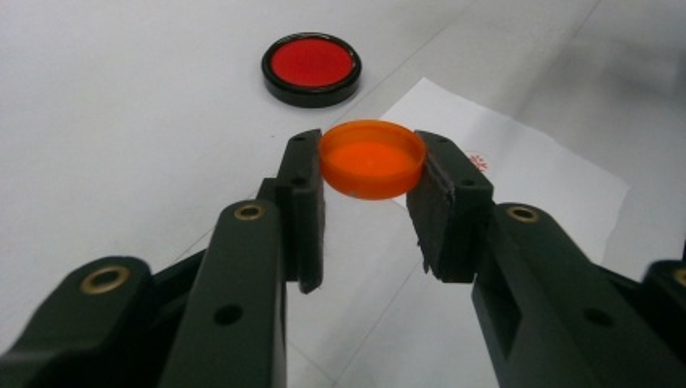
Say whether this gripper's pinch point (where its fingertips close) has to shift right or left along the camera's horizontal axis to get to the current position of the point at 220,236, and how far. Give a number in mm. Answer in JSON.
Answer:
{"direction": "left", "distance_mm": 28}

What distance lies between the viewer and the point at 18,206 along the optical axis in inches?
7.04

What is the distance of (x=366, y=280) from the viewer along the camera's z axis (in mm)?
168

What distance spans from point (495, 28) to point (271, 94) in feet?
0.690

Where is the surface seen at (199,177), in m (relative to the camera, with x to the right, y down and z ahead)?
(-0.080, -0.010, 0.197)

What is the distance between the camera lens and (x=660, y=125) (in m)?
0.245

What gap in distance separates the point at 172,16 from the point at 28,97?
12.1 cm

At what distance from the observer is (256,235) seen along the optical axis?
0.219 ft

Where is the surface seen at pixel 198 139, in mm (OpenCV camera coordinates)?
(-88, -33, 212)

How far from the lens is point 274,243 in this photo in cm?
6.5

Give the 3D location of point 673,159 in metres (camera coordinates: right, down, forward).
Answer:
(0.214, -0.023, 0.226)

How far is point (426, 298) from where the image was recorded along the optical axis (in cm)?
16.5

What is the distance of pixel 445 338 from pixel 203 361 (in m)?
0.136

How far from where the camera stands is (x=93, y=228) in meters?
0.174

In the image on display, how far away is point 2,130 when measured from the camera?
20.6 cm

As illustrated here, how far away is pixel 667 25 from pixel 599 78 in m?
0.135

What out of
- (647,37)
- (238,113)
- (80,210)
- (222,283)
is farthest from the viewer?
(647,37)

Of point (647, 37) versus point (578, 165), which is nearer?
point (578, 165)

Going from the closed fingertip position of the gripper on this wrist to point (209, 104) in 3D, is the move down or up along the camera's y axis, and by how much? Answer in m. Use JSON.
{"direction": "up", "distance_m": 0.055}

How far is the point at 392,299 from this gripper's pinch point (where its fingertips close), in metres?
0.080

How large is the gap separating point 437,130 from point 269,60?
0.404ft

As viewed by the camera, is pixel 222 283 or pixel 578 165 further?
pixel 578 165

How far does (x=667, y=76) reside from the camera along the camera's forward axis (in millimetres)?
279

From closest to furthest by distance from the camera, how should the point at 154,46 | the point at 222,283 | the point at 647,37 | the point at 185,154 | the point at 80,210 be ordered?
the point at 222,283 → the point at 80,210 → the point at 185,154 → the point at 154,46 → the point at 647,37

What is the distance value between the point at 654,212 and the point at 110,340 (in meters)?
0.261

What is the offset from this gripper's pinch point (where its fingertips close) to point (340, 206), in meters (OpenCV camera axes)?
(-0.006, 0.011, 0.084)

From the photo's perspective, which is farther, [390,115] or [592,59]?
[592,59]
